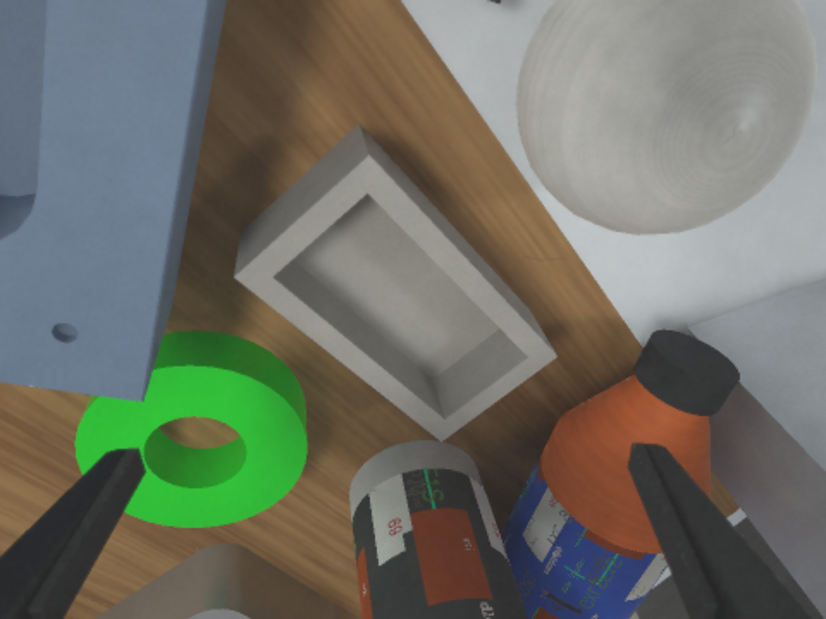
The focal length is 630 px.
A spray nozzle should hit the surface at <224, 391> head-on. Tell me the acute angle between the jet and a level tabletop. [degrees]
90°.
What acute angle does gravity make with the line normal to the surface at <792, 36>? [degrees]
39°.
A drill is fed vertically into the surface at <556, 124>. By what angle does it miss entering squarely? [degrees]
64°.
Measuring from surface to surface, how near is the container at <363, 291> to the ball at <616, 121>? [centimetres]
2.8 centimetres.
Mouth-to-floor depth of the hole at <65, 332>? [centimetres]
0.3 centimetres.
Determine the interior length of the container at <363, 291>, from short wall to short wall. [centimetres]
7.5 centimetres.
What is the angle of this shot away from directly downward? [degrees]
33°.
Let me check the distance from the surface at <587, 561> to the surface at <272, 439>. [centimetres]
11.5 centimetres.
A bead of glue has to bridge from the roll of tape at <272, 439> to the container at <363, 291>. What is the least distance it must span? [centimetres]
2.6 centimetres.
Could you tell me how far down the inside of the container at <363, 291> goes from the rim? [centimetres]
2.1 centimetres.
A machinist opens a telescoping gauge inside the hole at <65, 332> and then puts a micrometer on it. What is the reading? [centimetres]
0.5 centimetres.
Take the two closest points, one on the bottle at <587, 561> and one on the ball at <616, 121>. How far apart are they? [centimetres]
5.0 centimetres.
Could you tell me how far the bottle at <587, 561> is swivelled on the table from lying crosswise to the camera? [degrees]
74°.
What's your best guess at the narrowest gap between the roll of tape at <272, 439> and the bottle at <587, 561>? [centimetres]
8.5 centimetres.
